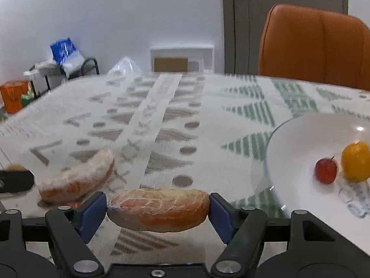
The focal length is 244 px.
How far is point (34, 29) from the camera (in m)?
1.820
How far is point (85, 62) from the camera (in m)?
1.736
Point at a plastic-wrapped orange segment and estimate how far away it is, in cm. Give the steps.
Location: (159, 209)
Edge pixels: (107, 211), (209, 210)
Apparent span = √((209 − 107)² + (211 − 210)²) = 102 px
Physical span ≈ 5.4 cm
Depth = focal length × physical span / apparent span = 244 × 5.4 / 102 = 12.9 cm
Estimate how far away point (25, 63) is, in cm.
203.4
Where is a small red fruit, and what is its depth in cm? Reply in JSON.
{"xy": [325, 170], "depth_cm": 18.2}
